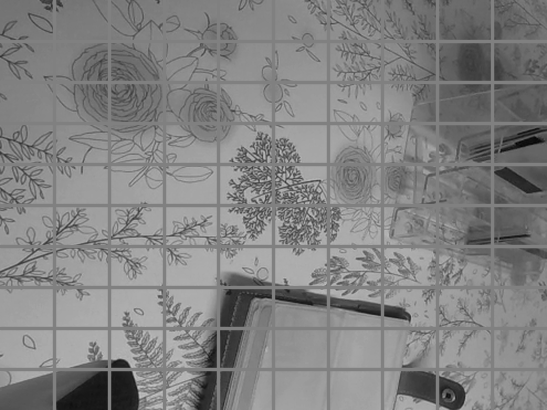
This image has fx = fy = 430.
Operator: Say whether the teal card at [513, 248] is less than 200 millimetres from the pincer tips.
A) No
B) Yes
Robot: A)
